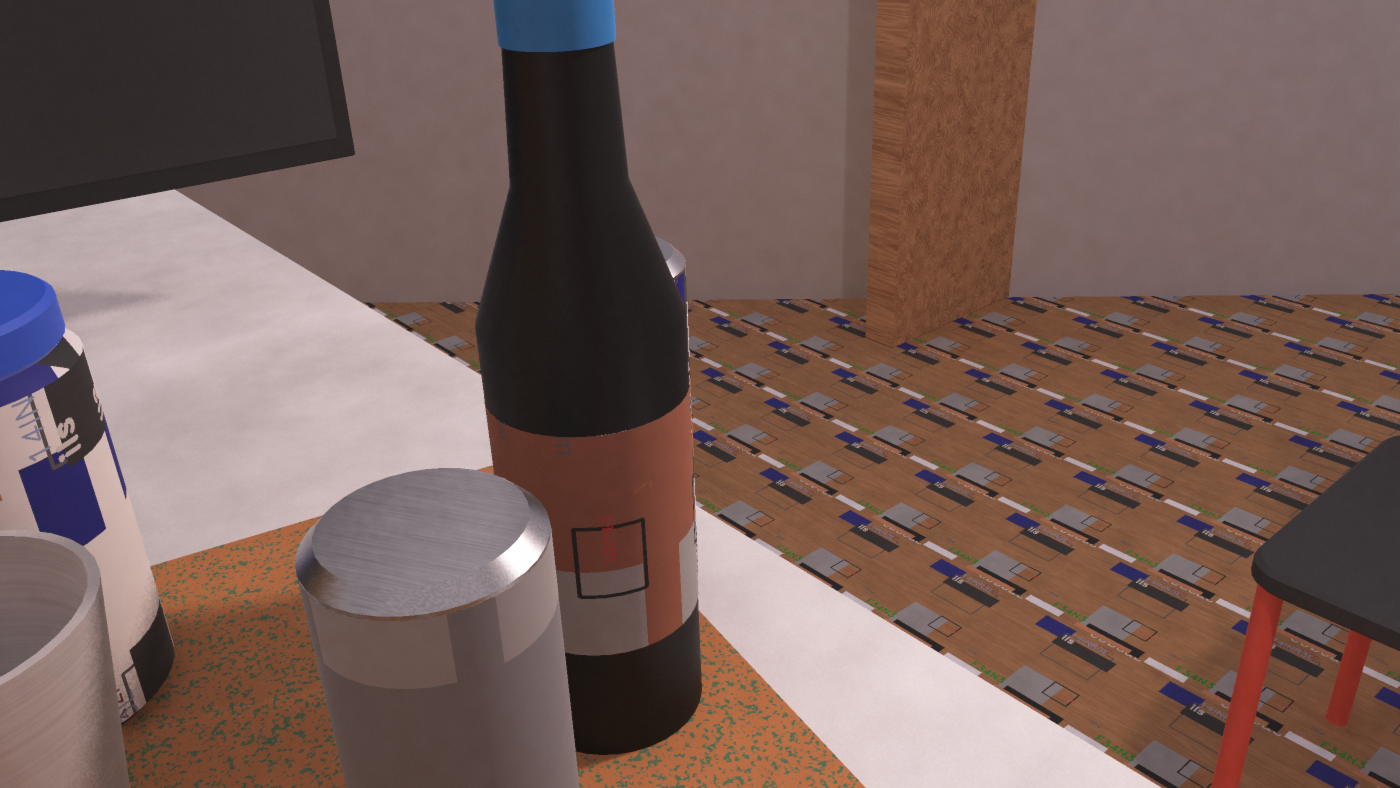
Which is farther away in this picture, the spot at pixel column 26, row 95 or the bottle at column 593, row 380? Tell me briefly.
The spot at pixel column 26, row 95, I'd say.
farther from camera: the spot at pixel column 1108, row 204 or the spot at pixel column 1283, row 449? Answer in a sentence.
The spot at pixel column 1108, row 204 is farther.
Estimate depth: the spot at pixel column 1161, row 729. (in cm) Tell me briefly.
Maybe 165.6 centimetres.
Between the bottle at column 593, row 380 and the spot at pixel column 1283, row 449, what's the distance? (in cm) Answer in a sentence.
It comes to 235.9 centimetres.
